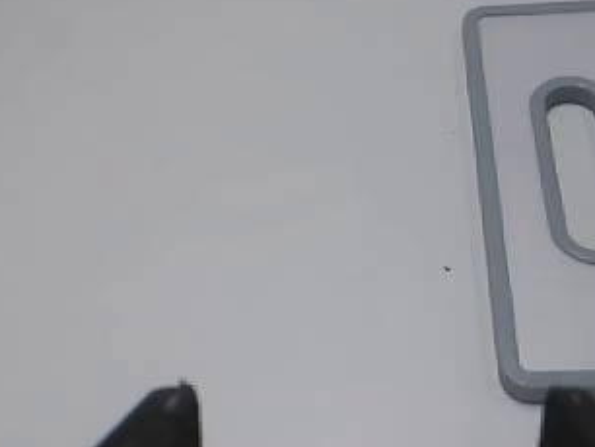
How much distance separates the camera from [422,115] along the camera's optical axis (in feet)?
1.535

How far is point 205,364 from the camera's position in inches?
15.58

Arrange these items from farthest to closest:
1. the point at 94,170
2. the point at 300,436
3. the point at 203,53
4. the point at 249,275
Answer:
the point at 203,53 > the point at 94,170 > the point at 249,275 > the point at 300,436

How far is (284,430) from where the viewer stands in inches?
14.70

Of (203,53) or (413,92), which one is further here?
(203,53)

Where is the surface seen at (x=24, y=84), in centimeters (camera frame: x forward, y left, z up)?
(51.3, 14.4, 7.4)

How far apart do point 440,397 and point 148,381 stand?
0.388 ft

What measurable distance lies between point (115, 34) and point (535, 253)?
0.871 feet

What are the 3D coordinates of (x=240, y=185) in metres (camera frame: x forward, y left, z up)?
(0.454, 0.027, 0.018)

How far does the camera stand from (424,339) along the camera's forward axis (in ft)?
1.282

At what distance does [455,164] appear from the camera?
446 mm

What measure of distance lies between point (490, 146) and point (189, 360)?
0.171 m

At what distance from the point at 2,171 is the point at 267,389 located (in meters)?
0.184

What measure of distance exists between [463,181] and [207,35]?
17.2 cm

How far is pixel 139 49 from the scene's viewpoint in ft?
1.709

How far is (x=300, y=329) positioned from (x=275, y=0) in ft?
0.709

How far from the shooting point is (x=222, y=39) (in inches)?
20.41

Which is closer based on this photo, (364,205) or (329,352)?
(329,352)

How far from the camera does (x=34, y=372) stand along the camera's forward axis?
40.3cm

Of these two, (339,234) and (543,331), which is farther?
(339,234)

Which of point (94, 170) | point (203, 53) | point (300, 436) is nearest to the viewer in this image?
point (300, 436)

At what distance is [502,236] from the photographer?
413mm

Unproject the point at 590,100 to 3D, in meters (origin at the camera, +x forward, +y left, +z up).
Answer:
(0.457, -0.142, 0.060)
